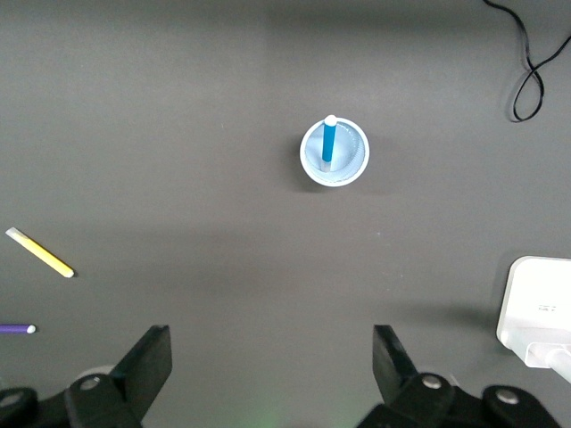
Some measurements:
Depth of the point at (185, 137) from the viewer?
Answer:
55.8 centimetres
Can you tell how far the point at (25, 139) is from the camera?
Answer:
57.4 centimetres
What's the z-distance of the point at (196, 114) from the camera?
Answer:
54.9 centimetres
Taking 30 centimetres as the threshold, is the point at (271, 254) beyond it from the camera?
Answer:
yes
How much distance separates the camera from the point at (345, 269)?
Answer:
59.2 centimetres
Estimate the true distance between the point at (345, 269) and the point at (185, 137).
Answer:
34.6 centimetres
